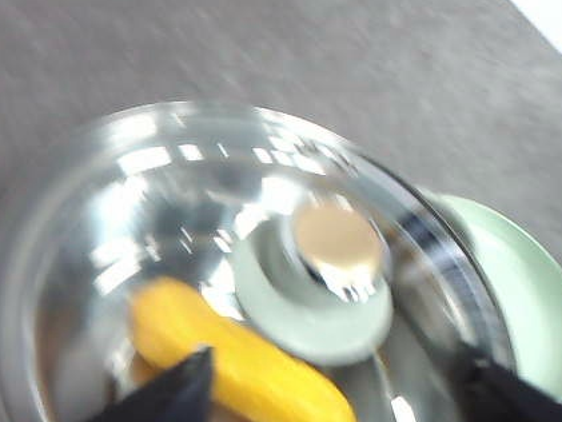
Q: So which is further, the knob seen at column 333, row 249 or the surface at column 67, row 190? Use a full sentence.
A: Between the knob seen at column 333, row 249 and the surface at column 67, row 190, the more distant from the lens is the surface at column 67, row 190.
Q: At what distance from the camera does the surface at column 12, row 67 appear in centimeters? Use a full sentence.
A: In this image, the depth of the surface at column 12, row 67 is roughly 50.0 centimeters.
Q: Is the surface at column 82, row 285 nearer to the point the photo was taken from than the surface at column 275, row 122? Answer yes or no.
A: Yes.
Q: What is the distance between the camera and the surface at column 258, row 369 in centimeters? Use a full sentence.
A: Seen from the camera, the surface at column 258, row 369 lies at a depth of 29.2 centimeters.
